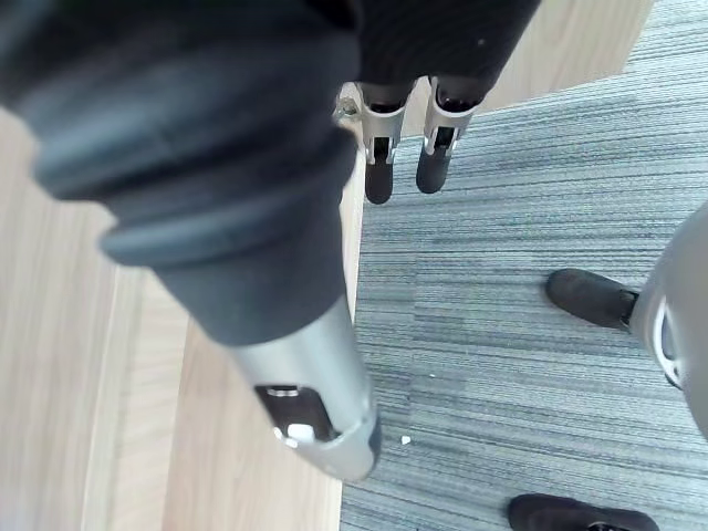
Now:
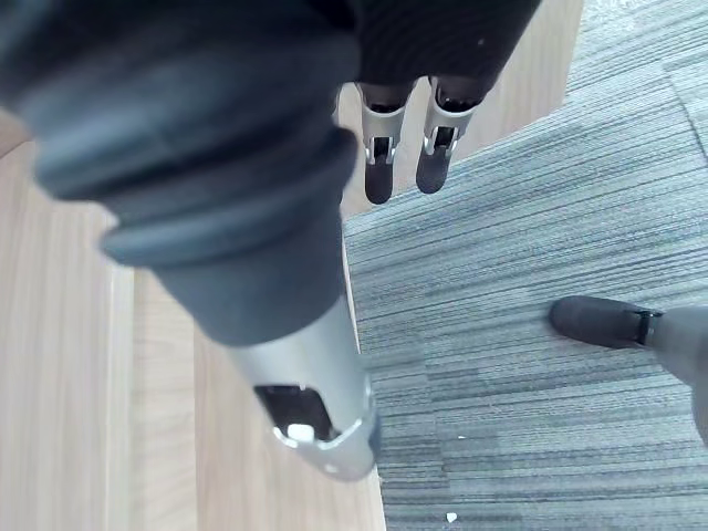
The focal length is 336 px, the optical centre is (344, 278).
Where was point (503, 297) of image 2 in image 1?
[507, 257]
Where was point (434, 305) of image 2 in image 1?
[437, 252]
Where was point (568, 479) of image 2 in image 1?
[518, 430]
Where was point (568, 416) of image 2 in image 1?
[535, 376]
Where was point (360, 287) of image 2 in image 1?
[372, 220]
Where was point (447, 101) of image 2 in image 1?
on the gripper
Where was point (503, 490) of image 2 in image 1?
[458, 427]
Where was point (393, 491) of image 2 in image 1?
hidden
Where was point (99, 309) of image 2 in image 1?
hidden
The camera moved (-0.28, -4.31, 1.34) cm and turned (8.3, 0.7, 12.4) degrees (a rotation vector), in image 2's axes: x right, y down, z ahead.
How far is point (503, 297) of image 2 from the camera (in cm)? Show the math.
Match in image 1: (507, 257)
Lens distortion: small
Corrected for the turn = (507, 257) rotated by (-8.3, -0.7, -12.4) degrees = (498, 272)
Parallax in y = 272 - 297 = -25 px
Pixels from centre = 272 - 278 = -6 px
Depth = (focal length * move down - pixels from centre * move ahead) / parallax = (336 * (-4.31) - (-6) * 1.34) / (-25) = (-1448.16 - (-8.04)) / (-25) = -1440.12 / (-25) = 57.6 cm
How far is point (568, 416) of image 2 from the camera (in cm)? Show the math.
Match in image 1: (535, 376)
Lens distortion: small
Corrected for the turn = (535, 376) rotated by (-8.3, -0.7, -12.4) degrees = (561, 384)
Parallax in y = 384 - 416 = -32 px
Pixels from centre = 384 - 278 = 106 px
Depth = (focal length * move down - pixels from centre * move ahead) / parallax = (336 * (-4.31) - 106 * 1.34) / (-32) = (-1448.16 - 142.04) / (-32) = -1590.2 / (-32) = 49.7 cm
